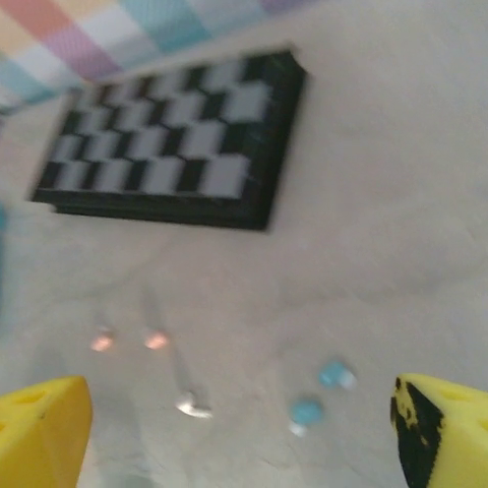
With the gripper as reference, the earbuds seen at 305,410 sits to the right.
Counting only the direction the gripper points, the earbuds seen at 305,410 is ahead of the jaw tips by 0.14 meters.
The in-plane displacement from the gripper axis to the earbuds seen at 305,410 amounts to 0.05 meters to the right and 0.16 meters down.
